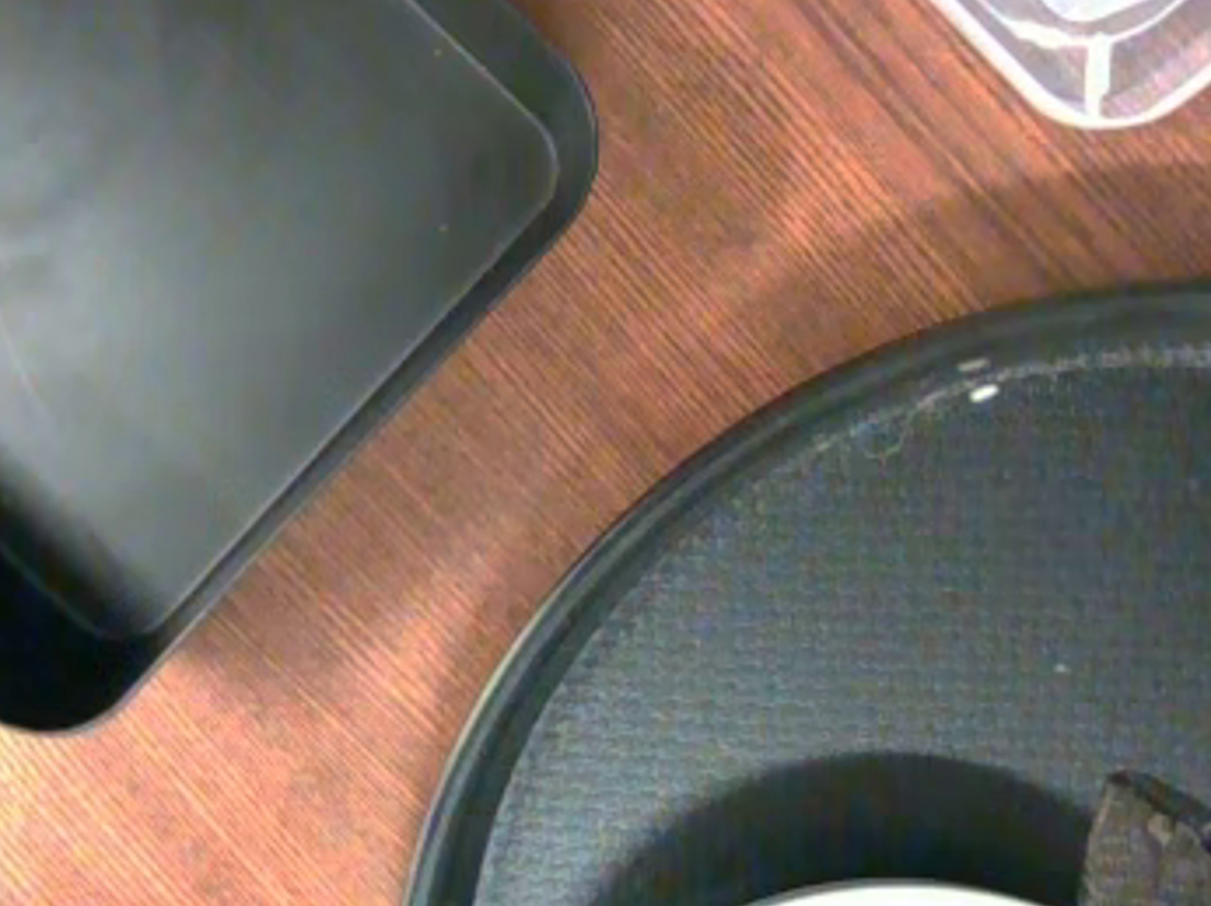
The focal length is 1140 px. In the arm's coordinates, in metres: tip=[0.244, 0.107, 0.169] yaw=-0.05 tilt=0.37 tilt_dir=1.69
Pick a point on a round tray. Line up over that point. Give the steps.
Round tray: at (1198, 536)
Going straight down, the gripper lands at: (592, 516)
Gap right in the image ≈ 0.141 m
Gap up in the image ≈ -0.001 m
Image right, in the arm's axes = (cos(yaw), sin(yaw)) = (cos(-0.05), sin(-0.05)) = (0.999, -0.050)
Image up, in the arm's axes = (-sin(yaw), cos(yaw)) = (0.050, 0.999)
Move = gap right * image right + gap up * image up = 0.141 * (0.999, -0.050) + (-0.001) * (0.050, 0.999) = (0.141, -0.008) m
Target = tip + move = (0.244, 0.107) + (0.141, -0.008) = (0.385, 0.099) m
Length of the move = sqrt(0.141^2 + (-0.008)^2) = 0.141 m
Lined up to begin with (within 0.02 m)? 0.141 >= 0.02, so no
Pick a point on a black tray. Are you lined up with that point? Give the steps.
Black tray: at (71, 117)
Going straight down, the gripper lands at: (592, 516)
Gap right in the image ≈ -0.126 m
Gap up in the image ≈ 0.094 m
Image right, in the arm's axes = (cos(yaw), sin(yaw)) = (cos(-0.05), sin(-0.05)) = (0.999, -0.050)
Image up, in the arm's axes = (-sin(yaw), cos(yaw)) = (0.050, 0.999)
Move = gap right * image right + gap up * image up = -0.126 * (0.999, -0.050) + 0.094 * (0.050, 0.999) = (-0.121, 0.100) m
Target = tip + move = (0.244, 0.107) + (-0.121, 0.100) = (0.123, 0.207) m
Length of the move = sqrt((-0.121)^2 + 0.100^2) = 0.157 m
Lined up (within 0.02 m)? 0.157 >= 0.02, so no
